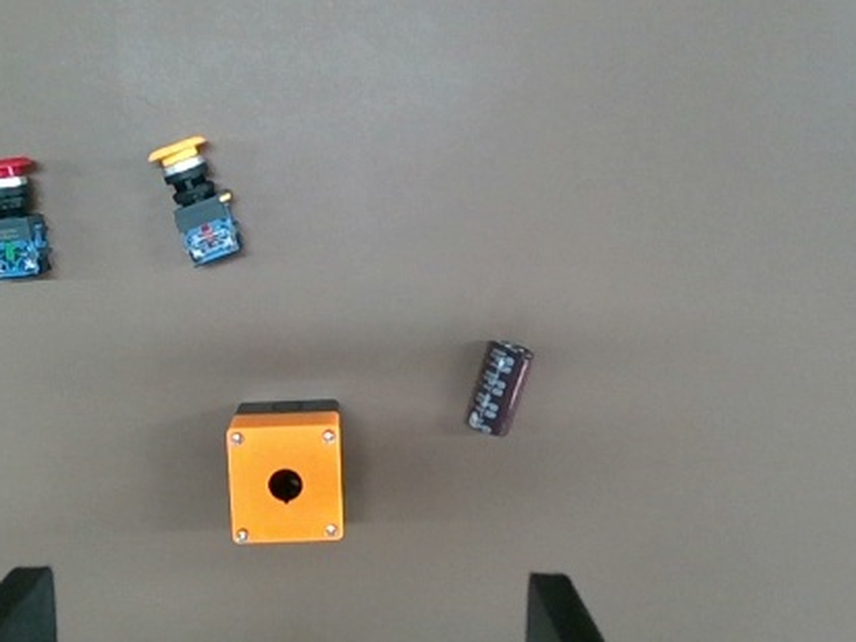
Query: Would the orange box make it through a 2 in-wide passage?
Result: No.
